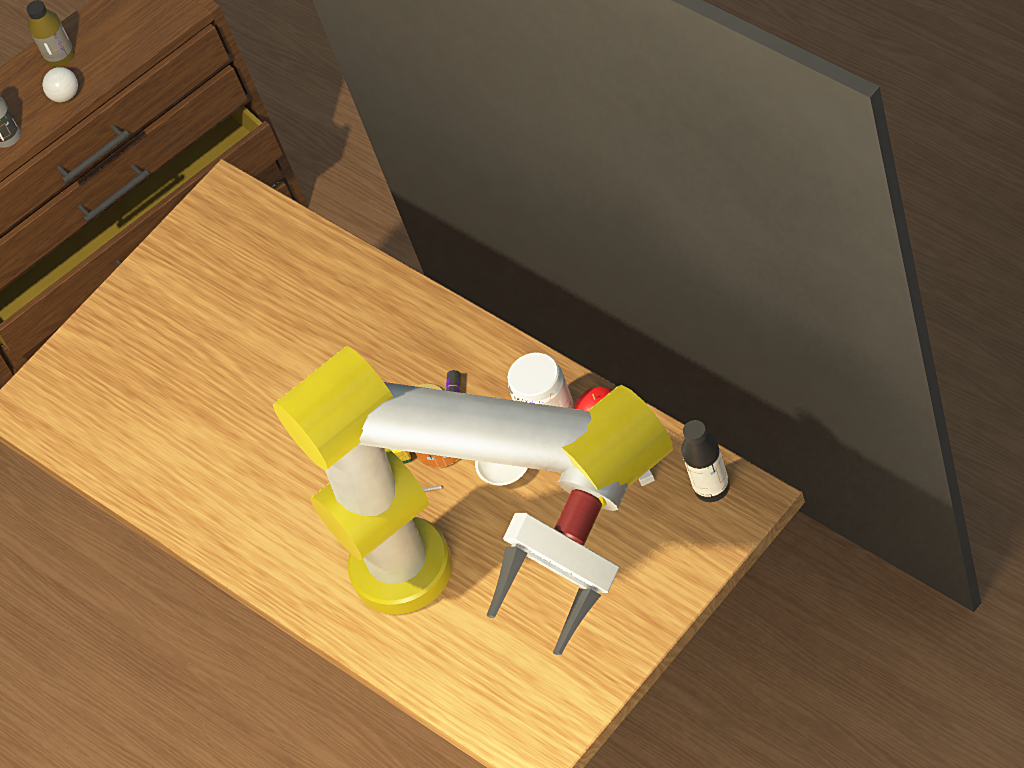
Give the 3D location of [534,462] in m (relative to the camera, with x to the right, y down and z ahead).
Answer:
(0.028, 0.098, 4.060)

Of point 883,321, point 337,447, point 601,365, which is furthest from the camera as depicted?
point 601,365

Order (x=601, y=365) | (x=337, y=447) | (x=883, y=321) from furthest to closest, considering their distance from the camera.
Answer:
(x=601, y=365) → (x=883, y=321) → (x=337, y=447)

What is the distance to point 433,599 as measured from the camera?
14.422 feet

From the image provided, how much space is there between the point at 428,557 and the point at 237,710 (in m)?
0.919

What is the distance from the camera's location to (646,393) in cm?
524.8

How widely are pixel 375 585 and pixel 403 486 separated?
20.3 cm

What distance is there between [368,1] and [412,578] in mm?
932

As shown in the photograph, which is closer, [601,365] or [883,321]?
[883,321]

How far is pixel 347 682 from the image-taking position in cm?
519.3

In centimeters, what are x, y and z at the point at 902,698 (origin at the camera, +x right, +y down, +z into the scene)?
(59.8, 48.2, 496.1)

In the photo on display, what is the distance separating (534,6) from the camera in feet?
14.550

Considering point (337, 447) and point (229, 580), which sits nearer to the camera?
point (337, 447)

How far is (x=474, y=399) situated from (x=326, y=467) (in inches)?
8.02

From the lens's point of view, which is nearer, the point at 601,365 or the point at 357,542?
the point at 357,542

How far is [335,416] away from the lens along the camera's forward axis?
13.115 ft

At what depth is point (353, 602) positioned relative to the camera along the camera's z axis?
442.8cm

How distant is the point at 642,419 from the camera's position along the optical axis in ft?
13.303

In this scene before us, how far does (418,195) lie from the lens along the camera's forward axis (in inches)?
207.21

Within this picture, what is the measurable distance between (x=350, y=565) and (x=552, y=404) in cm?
35.3

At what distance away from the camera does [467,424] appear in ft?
13.230

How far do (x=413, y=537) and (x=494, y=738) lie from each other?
0.968 ft

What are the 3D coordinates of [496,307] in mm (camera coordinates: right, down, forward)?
(-26, -128, 5411)
